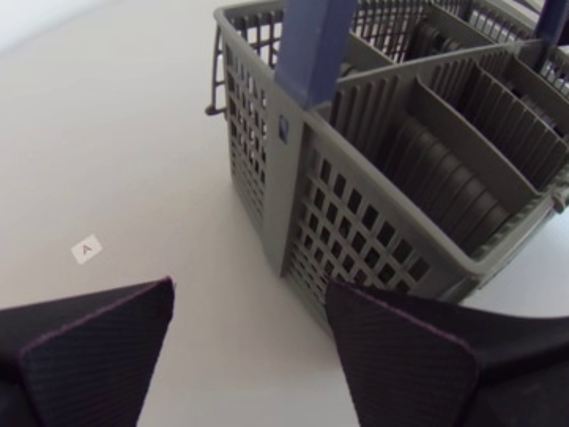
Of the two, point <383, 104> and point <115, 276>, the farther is point <115, 276>.
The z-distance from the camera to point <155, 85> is 29.5 centimeters.
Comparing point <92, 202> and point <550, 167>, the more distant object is point <92, 202>.
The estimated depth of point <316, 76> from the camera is 9.3 centimeters.
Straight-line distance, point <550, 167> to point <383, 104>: 10.1 centimeters.
